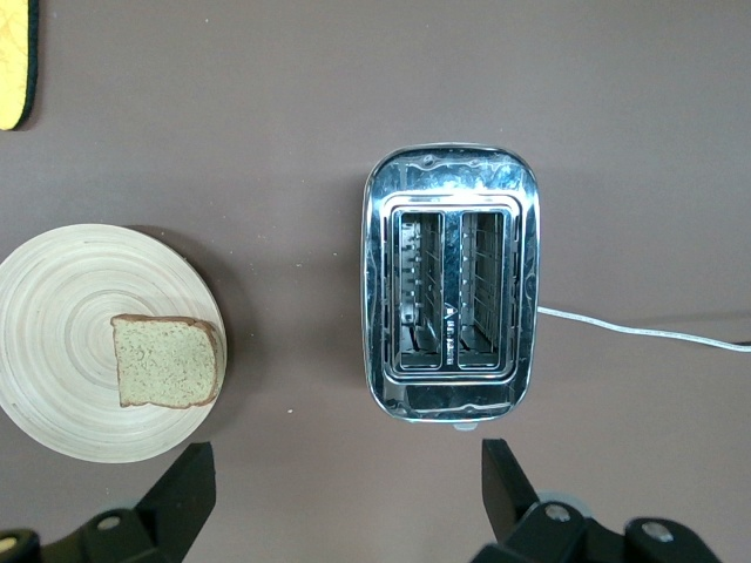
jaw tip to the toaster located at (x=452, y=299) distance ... 0.251m
